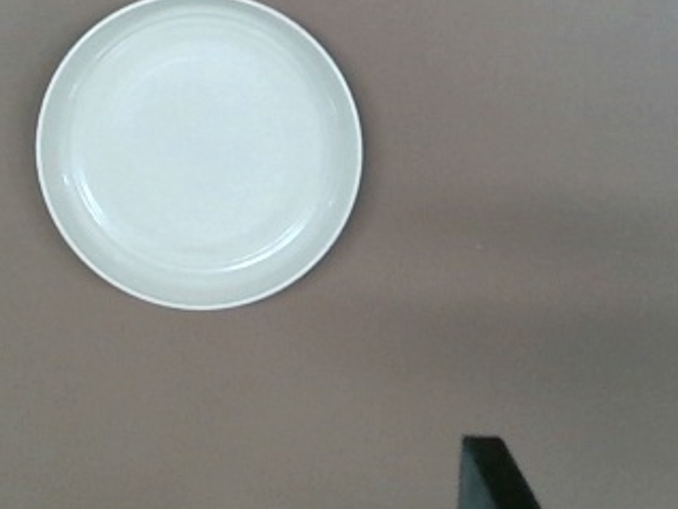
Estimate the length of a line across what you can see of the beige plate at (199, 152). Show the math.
Physical size: about 20.1 cm
Edges: (35, 150), (362, 150)
Size in the image = 362 - 35 = 327 px
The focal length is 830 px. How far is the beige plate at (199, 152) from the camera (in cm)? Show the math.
Depth = focal length * physical size / size in the image = 830 * 20.1 / 327 = 51.0 cm
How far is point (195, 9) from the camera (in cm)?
50.0
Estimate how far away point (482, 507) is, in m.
0.130
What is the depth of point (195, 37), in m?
0.510
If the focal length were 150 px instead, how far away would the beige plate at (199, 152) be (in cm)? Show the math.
Depth = focal length * physical size / size in the image = 150 * 20.1 / 327 = 9.2 cm
